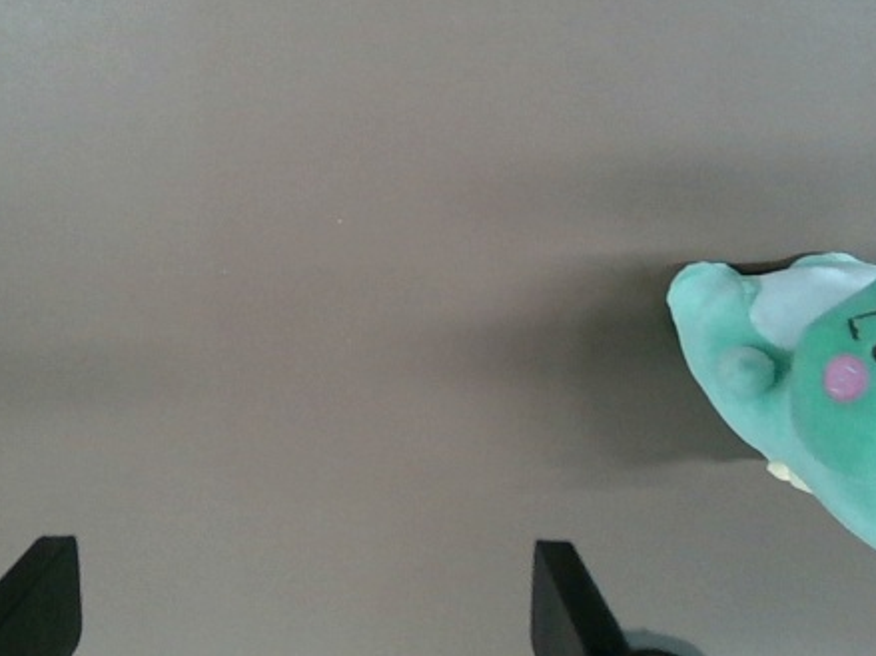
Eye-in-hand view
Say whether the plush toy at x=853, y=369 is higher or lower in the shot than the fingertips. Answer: Higher
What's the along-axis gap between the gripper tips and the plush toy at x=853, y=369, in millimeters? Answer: 122 millimeters
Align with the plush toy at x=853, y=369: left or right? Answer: Right
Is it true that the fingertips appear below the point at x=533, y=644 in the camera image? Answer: No
